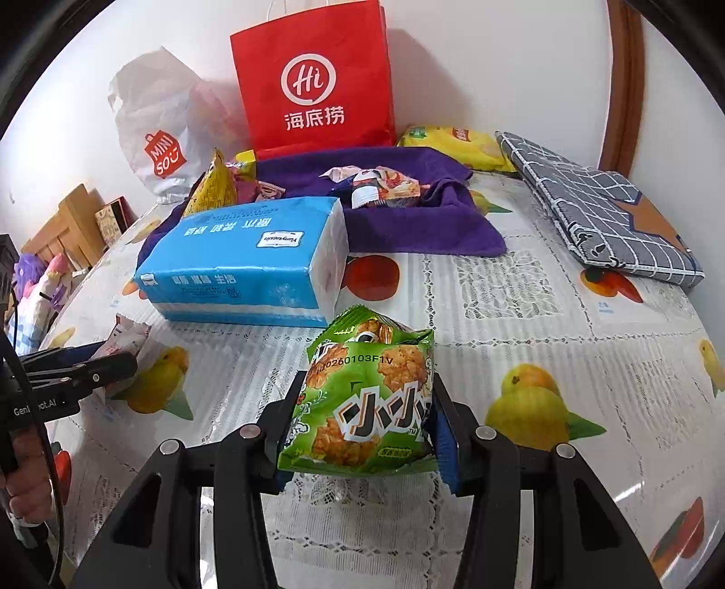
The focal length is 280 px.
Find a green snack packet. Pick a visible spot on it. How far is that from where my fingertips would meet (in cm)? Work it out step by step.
Where the fingertips would meet: at (371, 384), depth ≈ 12.9 cm
Green snack packet: at (363, 401), depth ≈ 7.6 cm
Forward = object depth − fingertip depth = 7.6 − 12.9 = -5.3 cm
Right of the fingertips ≈ -0.3 cm
Down from the fingertips ≈ -1.0 cm
Distance = √(forward² + right² + down²) = √((-5.3)² + (-0.3)² + (-1.0)²) = 5.4 cm
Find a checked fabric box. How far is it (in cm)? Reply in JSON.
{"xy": [587, 224], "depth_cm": 20.4}
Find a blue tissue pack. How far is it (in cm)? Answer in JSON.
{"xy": [268, 263], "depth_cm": 14.3}
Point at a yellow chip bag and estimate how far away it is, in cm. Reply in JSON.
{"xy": [215, 193], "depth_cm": 23.3}
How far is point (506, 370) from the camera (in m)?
0.15
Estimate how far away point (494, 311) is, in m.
0.18
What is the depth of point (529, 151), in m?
0.30
